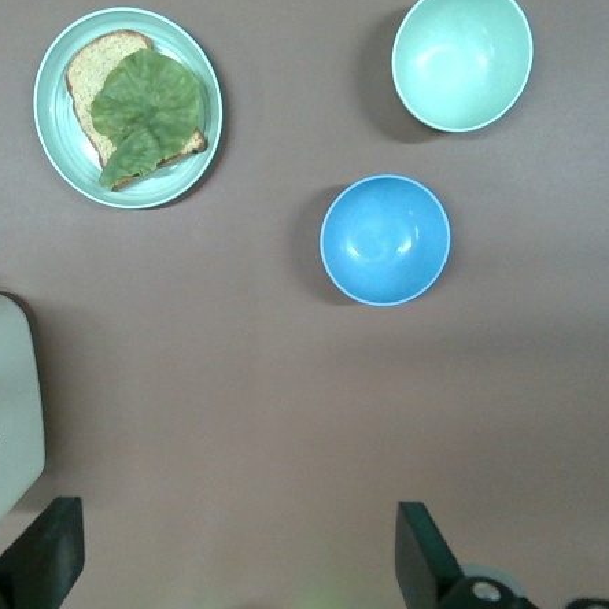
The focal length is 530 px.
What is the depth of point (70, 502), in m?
0.143
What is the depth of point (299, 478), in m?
0.672
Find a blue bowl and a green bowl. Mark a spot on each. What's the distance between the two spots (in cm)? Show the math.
Blue bowl: at (384, 237), depth ≈ 59.7 cm
Green bowl: at (464, 45), depth ≈ 54.1 cm
Gap across the image ≈ 20.1 cm
Depth gap = 59.7 − 54.1 = 5.6 cm
Straight-line distance = √(gap across the image² + depth gap²) = √(20.1² + 5.6²) = 20.9 cm
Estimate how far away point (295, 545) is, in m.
0.694
